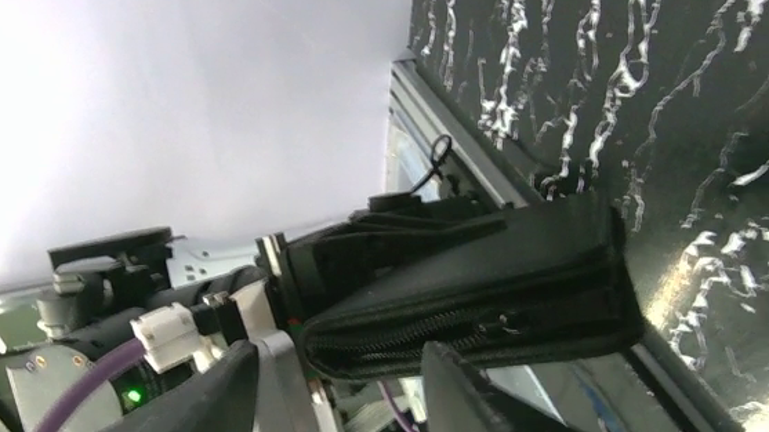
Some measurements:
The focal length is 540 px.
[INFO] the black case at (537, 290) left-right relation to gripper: right
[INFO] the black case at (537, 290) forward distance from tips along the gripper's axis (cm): 1.2
